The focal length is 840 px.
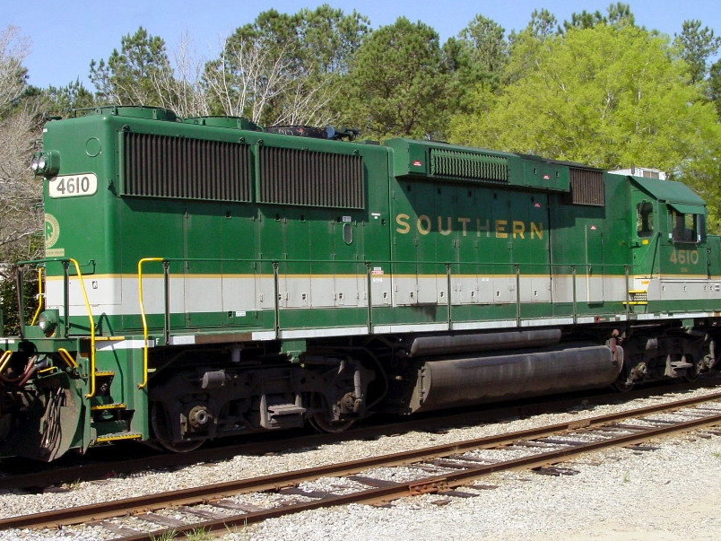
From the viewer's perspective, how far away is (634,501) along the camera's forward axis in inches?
305

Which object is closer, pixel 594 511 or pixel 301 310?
pixel 594 511

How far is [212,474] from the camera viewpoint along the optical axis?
896 cm

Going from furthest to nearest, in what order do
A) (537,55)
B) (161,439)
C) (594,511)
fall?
(537,55) > (161,439) > (594,511)

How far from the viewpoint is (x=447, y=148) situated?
12395 mm

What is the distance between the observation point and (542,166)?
13557 mm

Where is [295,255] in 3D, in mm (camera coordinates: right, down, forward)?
(-825, -192, 10723)

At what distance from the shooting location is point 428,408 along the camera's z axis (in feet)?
38.1

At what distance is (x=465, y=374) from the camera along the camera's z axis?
38.4 feet

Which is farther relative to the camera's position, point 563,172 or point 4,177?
point 4,177

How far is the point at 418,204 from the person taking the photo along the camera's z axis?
39.9 ft

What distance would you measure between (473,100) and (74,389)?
29460 millimetres

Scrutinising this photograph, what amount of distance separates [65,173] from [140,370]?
247 cm

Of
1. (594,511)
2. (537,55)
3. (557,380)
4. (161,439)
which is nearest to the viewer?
(594,511)

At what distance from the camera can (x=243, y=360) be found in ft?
33.0

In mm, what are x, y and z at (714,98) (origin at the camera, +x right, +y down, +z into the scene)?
(20431, -9937, 48928)

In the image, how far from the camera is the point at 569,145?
29995mm

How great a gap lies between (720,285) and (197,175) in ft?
36.7

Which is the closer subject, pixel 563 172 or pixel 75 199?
pixel 75 199

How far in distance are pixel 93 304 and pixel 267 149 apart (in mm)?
2846

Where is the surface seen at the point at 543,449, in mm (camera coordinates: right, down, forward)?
(2247, 2198, 10282)

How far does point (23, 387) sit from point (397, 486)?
155 inches

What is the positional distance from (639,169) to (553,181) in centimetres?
302
